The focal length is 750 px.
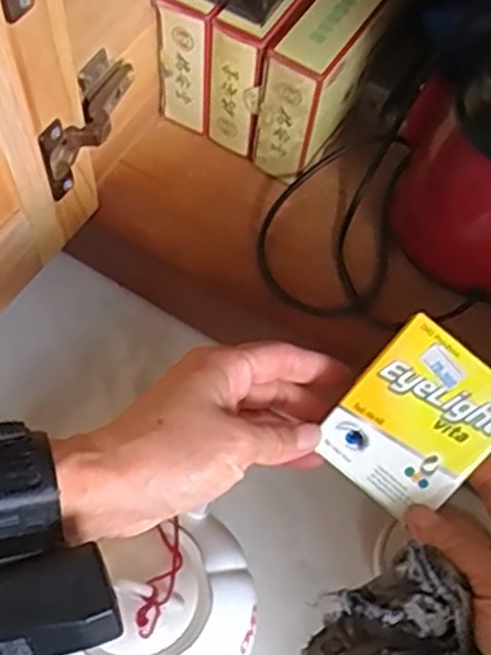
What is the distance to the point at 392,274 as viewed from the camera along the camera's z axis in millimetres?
538

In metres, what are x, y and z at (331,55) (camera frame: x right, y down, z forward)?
(0.053, -0.169, 0.480)

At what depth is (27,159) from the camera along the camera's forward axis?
43.9 centimetres

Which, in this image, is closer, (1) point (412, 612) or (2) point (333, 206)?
(1) point (412, 612)

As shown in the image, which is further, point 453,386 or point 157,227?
point 157,227

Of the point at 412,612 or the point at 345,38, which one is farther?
the point at 345,38

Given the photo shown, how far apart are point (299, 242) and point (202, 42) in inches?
5.93

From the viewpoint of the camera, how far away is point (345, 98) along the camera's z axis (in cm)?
53.9

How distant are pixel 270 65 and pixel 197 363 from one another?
24.0cm

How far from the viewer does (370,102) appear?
57.9cm

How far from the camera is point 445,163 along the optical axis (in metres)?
0.484

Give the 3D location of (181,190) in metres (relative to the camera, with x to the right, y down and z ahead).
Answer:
(-0.048, -0.101, 0.556)

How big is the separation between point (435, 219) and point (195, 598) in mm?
298

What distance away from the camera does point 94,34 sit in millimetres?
465

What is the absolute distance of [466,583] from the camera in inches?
12.47

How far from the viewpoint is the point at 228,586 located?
445 millimetres

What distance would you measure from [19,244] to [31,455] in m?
0.227

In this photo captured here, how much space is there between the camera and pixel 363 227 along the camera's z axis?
551 mm

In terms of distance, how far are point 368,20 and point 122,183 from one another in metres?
0.202

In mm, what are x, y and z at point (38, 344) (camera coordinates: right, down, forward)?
(-162, 13, 579)

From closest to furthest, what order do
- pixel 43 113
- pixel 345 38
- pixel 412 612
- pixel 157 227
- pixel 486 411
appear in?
pixel 412 612 < pixel 486 411 < pixel 43 113 < pixel 345 38 < pixel 157 227

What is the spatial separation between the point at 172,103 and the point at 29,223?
0.536 ft

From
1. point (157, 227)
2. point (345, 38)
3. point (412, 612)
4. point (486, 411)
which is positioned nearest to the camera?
point (412, 612)
